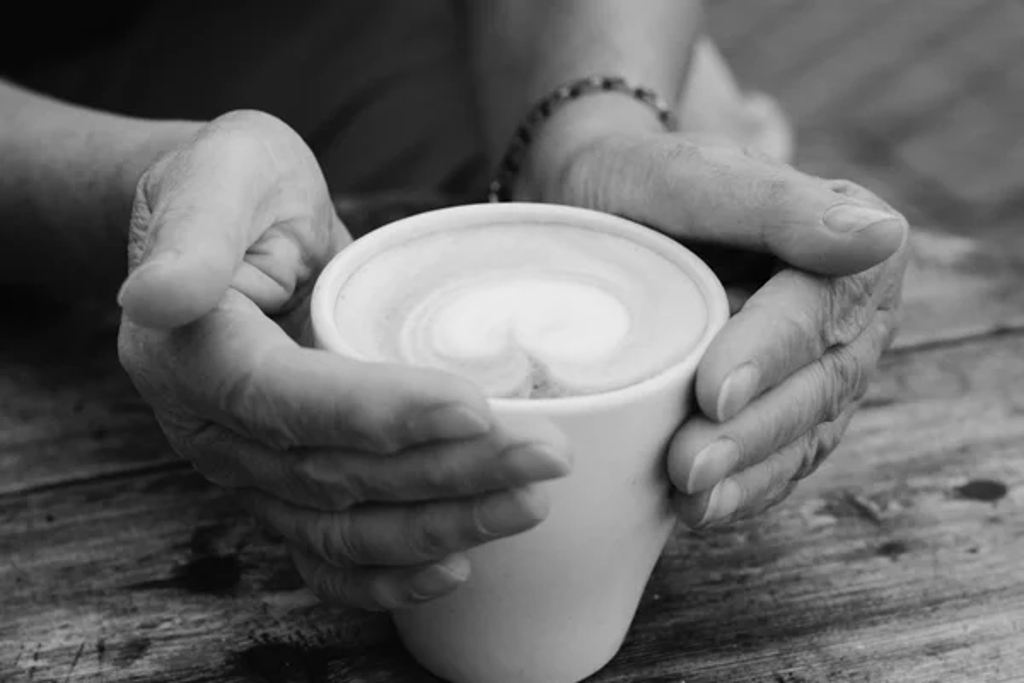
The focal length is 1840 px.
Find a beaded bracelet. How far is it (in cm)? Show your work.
Position in the image: (553, 106)
Endpoints: (488, 188), (647, 87)
Apparent size = sqrt((647 - 488)^2 + (188 - 87)^2) = 188 px
Physical size: about 4.9 cm
Depth = focal length * physical size / apparent size = 1840 * 4.9 / 188 = 48.0 cm
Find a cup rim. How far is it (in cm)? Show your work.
Position in the image: (526, 215)
Endpoints: (328, 263), (727, 315)
Apparent size = sqrt((727 - 328)^2 + (315 - 263)^2) = 402 px
Physical size: about 8.1 cm
Depth = focal length * physical size / apparent size = 1840 * 8.1 / 402 = 37.1 cm
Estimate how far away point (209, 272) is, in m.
0.33
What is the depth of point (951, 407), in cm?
44.8
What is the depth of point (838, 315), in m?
0.38
